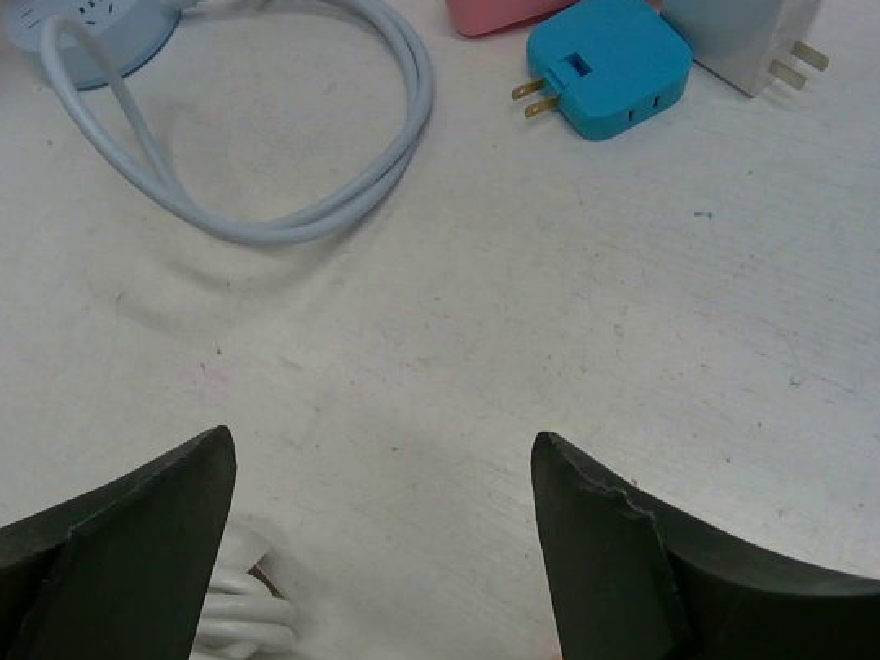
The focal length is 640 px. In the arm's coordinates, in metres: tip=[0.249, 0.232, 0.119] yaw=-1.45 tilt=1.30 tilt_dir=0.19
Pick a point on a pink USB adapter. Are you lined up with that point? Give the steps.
Pink USB adapter: at (484, 4)
Going straight down, the gripper lands at: (454, 525)
Offset right in the image ≈ 0.025 m
Offset up in the image ≈ 0.240 m
Image right, in the arm's axes = (cos(yaw), sin(yaw)) = (cos(-1.45), sin(-1.45)) = (0.121, -0.993)
Image up, in the arm's axes = (-sin(yaw), cos(yaw)) = (0.993, 0.121)
Move = offset right × image right + offset up × image up = 0.025 × (0.121, -0.993) + 0.240 × (0.993, 0.121) = (0.241, 0.004) m
Target = tip + move = (0.249, 0.232) + (0.241, 0.004) = (0.490, 0.236) m
Length of the move = √(0.241² + 0.004²) = 0.241 m
Lined up (within 0.02 m)? 0.241 ≥ 0.02, so no
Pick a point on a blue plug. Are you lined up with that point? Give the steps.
Blue plug: at (608, 61)
Going straight down, the gripper lands at: (454, 525)
Offset right in the image ≈ 0.077 m
Offset up in the image ≈ 0.195 m
Image right, in the arm's axes = (cos(yaw), sin(yaw)) = (cos(-1.45), sin(-1.45)) = (0.121, -0.993)
Image up, in the arm's axes = (-sin(yaw), cos(yaw)) = (0.993, 0.121)
Move = offset right × image right + offset up × image up = 0.077 × (0.121, -0.993) + 0.195 × (0.993, 0.121) = (0.203, -0.053) m
Target = tip + move = (0.249, 0.232) + (0.203, -0.053) = (0.452, 0.179) m
Length of the move = √(0.203² + (-0.053)²) = 0.210 m
Lined up (within 0.02 m)? 0.210 ≥ 0.02, so no
